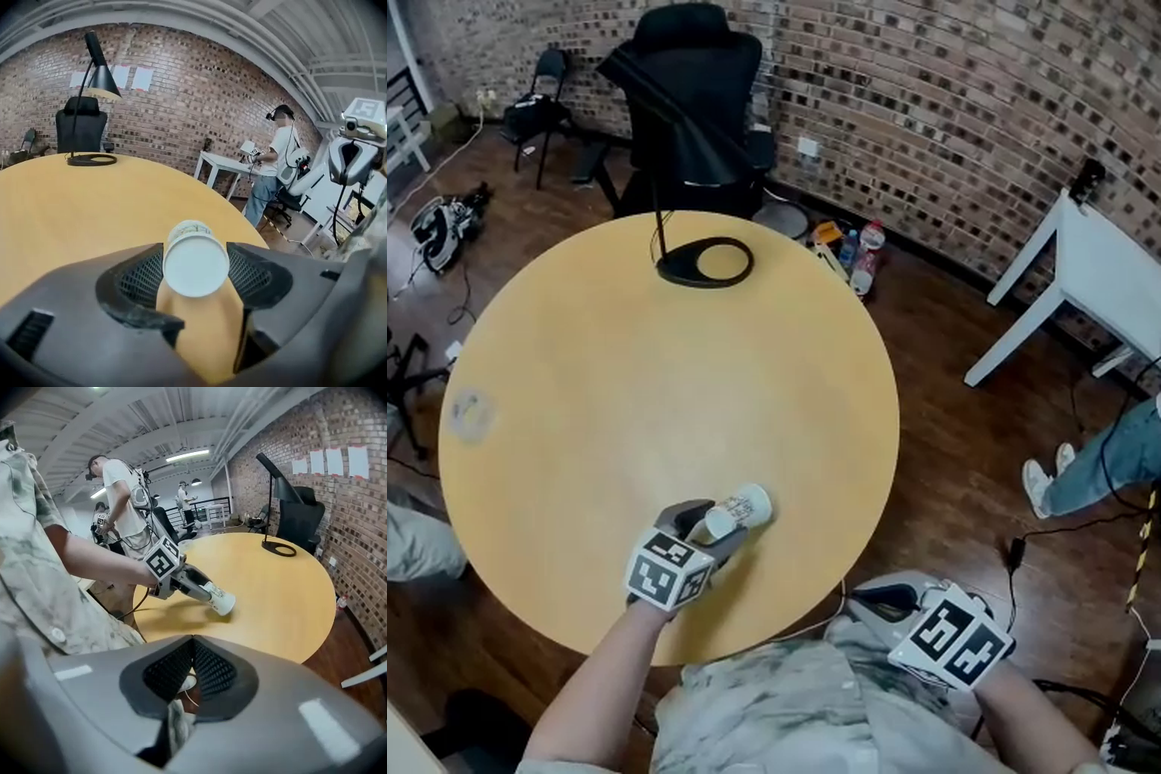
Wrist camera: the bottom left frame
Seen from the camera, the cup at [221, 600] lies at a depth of 29.5 centimetres.
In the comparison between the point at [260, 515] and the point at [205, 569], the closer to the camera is the point at [205, 569].
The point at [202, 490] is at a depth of 393.7 centimetres.
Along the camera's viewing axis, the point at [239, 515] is 325.6 centimetres out.
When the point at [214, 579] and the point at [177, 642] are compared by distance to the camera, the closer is the point at [177, 642].
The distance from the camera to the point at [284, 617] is 26.5 centimetres.
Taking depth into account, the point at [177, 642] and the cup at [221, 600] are 22.1 centimetres apart.
